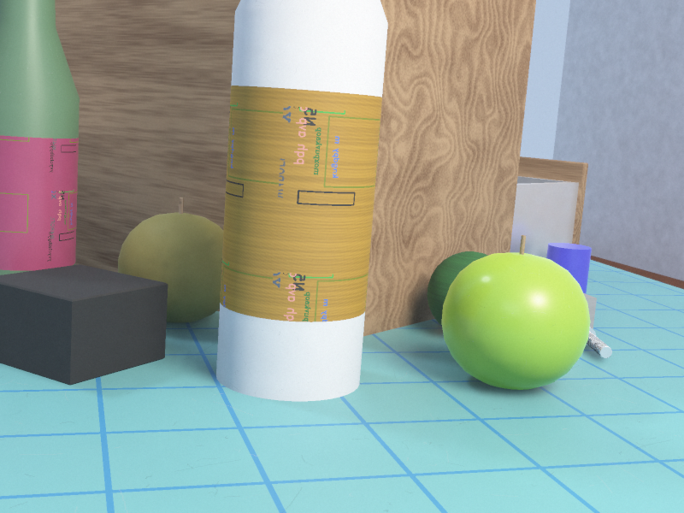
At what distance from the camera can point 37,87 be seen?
0.485 m

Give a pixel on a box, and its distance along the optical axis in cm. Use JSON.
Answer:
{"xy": [80, 322], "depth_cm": 42.9}

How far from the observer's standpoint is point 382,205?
22.13 inches

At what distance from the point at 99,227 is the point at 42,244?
0.610ft

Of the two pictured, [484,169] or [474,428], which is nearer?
[474,428]

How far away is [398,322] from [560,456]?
225 mm

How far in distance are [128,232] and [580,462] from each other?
401 millimetres

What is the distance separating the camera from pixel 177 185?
62.4 cm

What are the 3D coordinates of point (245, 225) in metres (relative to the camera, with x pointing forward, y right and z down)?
(0.426, -0.047, -0.015)

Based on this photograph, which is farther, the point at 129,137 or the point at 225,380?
the point at 129,137

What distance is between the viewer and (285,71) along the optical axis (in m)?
0.407

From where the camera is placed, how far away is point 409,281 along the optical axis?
60.0 centimetres

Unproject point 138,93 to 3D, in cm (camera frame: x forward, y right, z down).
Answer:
(64.3, -14.9, -11.9)

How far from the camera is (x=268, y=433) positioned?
387mm

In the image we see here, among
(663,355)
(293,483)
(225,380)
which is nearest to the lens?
(293,483)

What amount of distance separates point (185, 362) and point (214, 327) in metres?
0.080

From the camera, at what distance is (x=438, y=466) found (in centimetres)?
36.3

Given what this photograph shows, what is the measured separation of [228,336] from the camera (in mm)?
441
